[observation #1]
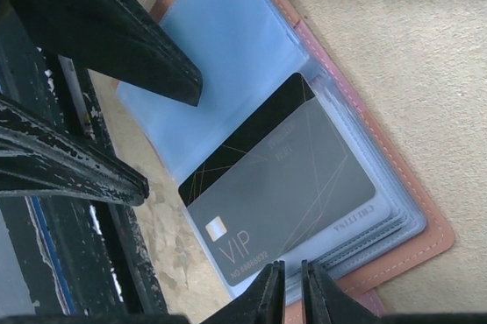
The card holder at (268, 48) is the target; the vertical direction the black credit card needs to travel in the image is up.
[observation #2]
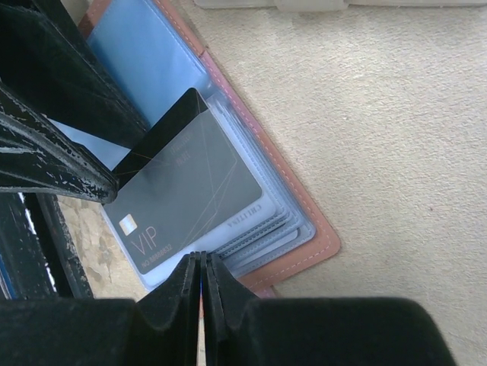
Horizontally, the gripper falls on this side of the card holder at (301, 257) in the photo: left
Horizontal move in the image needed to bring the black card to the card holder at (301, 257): right.
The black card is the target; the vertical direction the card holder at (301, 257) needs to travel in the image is up.
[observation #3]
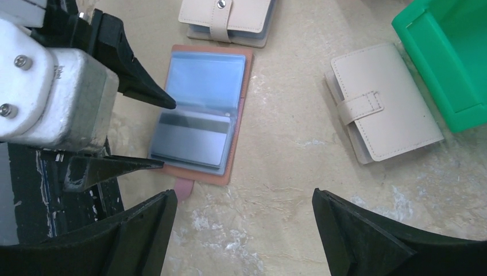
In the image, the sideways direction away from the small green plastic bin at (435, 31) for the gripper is left.
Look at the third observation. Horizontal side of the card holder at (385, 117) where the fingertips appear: left
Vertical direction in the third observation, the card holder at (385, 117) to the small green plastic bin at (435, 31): up.
